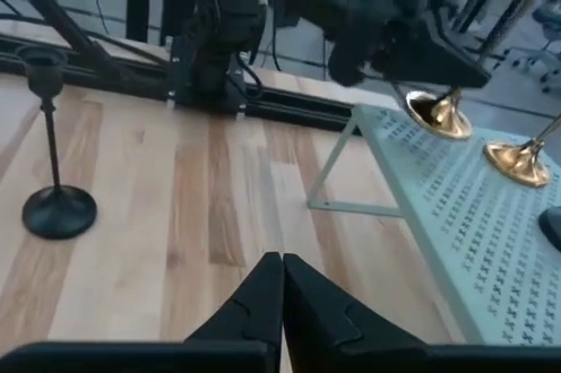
**What's the depth to the gold holder seen at x=514, y=158 in centimetres?**
35.9 centimetres

**Is the black candlestick seen at x=59, y=209 still farther away than 40 centimetres along the line the tool tip is pointing? Answer yes or no.**
No

**To center the gripper on the black candlestick seen at x=59, y=209, go left or right?**
Left

**From the wrist camera view, is the gold holder seen at x=514, y=158 on the gripper's left side? Answer yes or no.**
No

